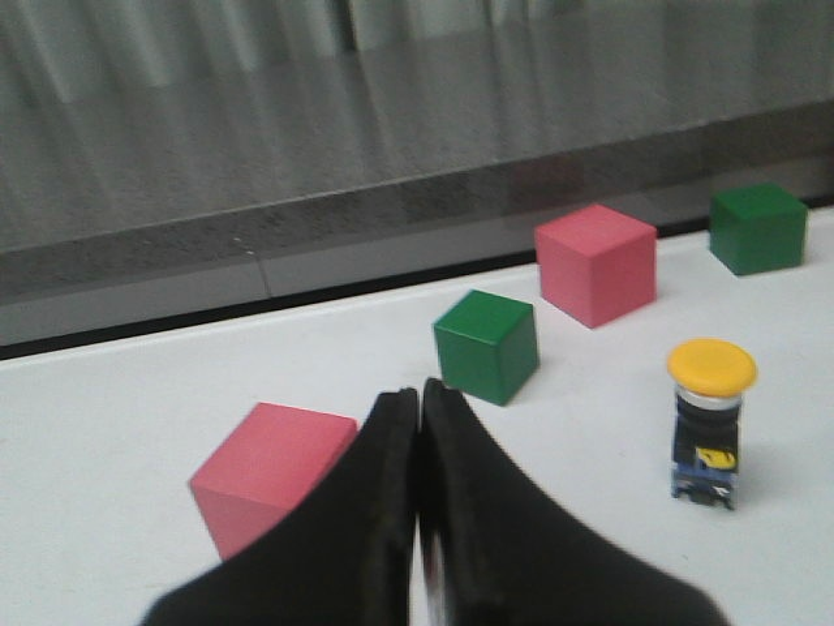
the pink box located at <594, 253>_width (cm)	8
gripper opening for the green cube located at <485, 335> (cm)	7
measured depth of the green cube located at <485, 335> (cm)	39
